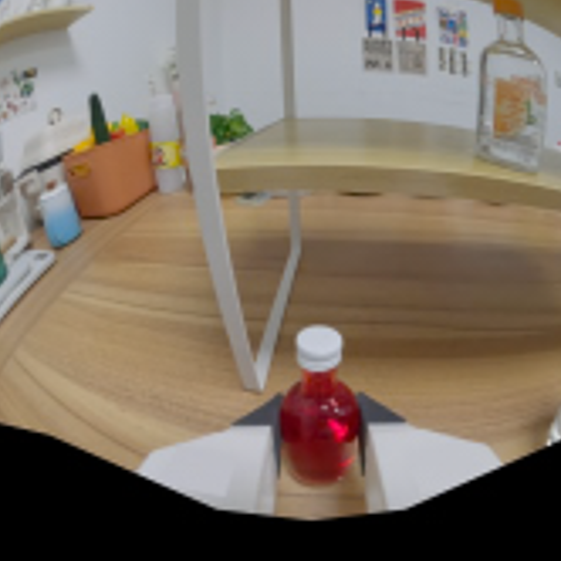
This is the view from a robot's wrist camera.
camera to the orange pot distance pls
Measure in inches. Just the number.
18.5
